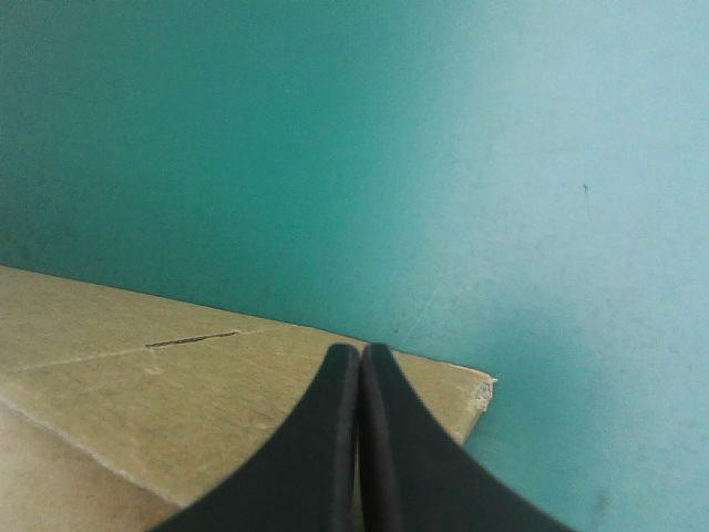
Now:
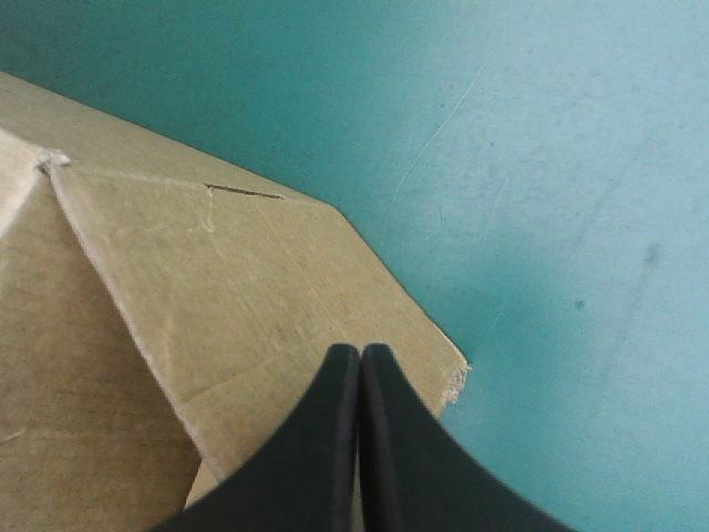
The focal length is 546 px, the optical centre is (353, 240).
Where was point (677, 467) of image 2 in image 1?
out of view
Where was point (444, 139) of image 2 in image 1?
hidden
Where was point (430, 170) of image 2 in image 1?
hidden
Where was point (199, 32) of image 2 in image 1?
[170, 246]
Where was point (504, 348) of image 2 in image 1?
out of view
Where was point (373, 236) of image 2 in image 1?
hidden
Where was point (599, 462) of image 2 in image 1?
out of view
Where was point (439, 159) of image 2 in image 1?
hidden
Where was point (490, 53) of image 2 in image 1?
[432, 282]
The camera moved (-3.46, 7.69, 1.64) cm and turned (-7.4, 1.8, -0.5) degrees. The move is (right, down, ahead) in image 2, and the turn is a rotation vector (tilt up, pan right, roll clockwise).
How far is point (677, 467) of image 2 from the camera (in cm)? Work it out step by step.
Match in image 1: out of view, so can't triangulate
Depth ~ 24.7 cm
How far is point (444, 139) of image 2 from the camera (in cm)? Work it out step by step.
Match in image 1: hidden, so can't triangulate
Depth ~ 27.5 cm
